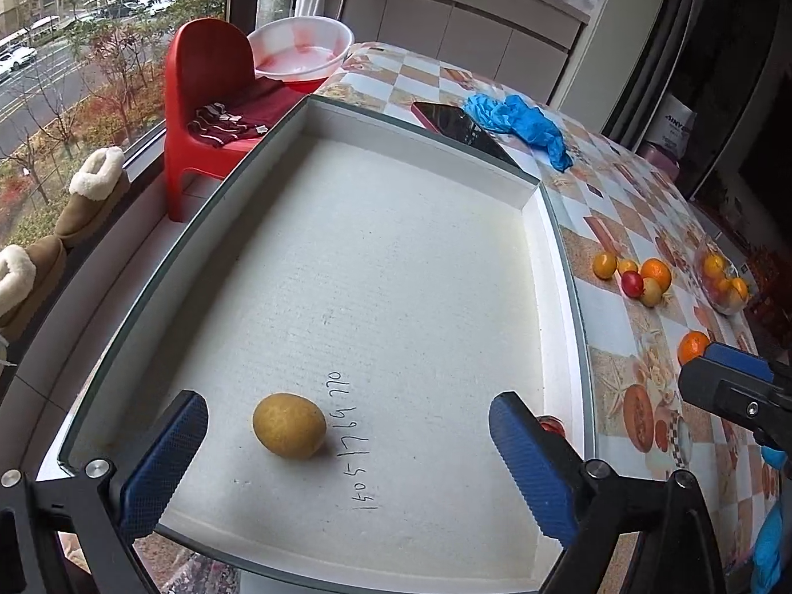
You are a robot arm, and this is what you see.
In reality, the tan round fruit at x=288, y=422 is 0.03 m wide.
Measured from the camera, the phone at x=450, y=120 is 0.35 m away.
